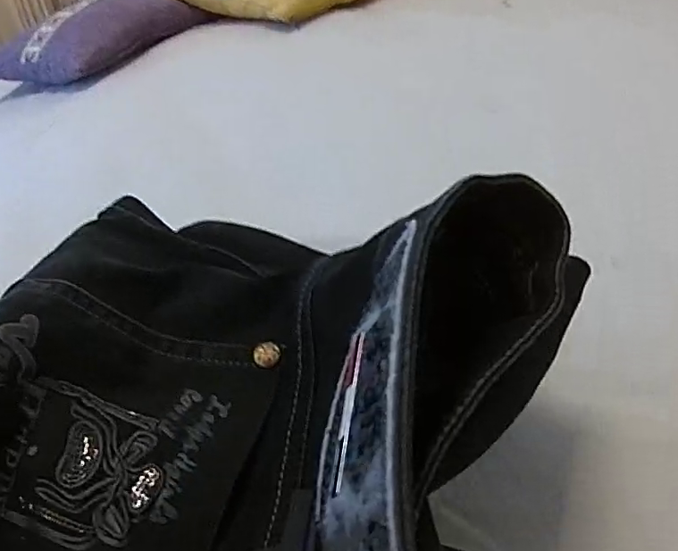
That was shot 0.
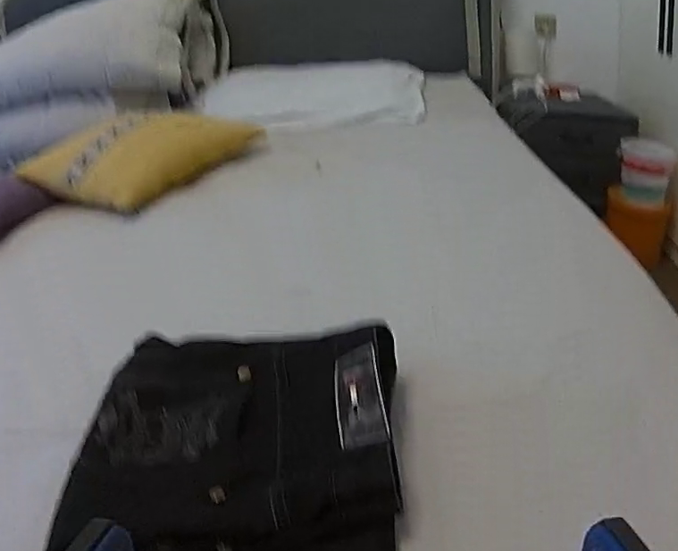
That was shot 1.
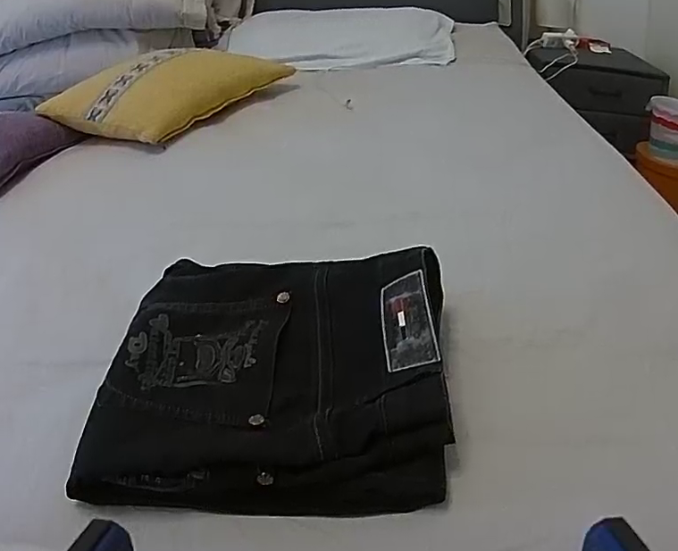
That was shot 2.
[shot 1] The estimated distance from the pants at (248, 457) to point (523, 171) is 85.1cm.
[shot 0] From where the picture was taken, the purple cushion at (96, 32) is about 82.8cm away.
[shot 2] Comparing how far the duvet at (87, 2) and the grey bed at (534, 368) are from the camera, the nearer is the grey bed.
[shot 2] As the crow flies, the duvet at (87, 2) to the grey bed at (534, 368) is 151.2cm.
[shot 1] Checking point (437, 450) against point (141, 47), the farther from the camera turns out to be point (141, 47).
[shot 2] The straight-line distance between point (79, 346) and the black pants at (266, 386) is 21.8cm.
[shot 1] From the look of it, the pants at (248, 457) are 36.5cm from the camera.
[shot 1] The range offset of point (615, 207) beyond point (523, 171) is 90.8cm.
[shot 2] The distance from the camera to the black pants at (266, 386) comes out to 36.3cm.
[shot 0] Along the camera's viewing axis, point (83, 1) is 92.0cm out.
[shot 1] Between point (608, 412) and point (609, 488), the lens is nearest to point (609, 488).
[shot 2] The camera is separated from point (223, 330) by 41.5cm.
